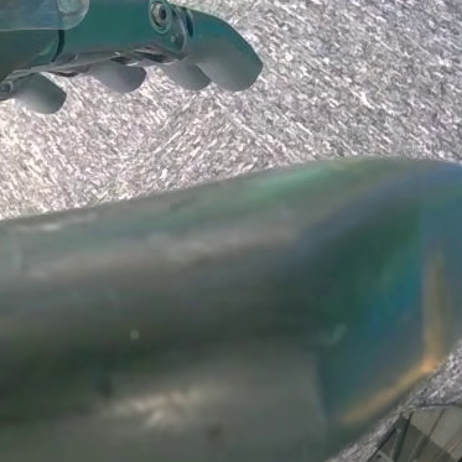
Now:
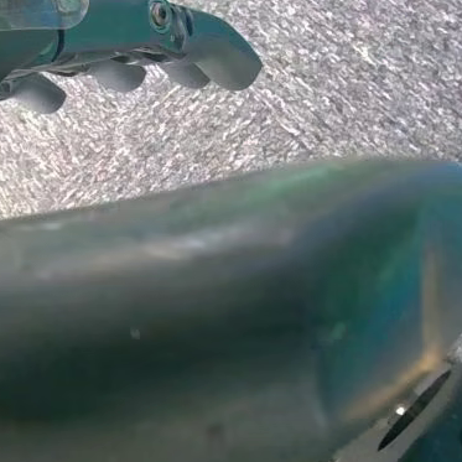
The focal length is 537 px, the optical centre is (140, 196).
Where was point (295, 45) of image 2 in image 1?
[294, 90]
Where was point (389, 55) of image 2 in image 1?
[387, 99]
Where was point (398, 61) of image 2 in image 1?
[396, 105]
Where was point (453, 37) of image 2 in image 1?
[450, 81]
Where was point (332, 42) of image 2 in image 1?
[331, 87]
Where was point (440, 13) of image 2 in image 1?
[435, 57]
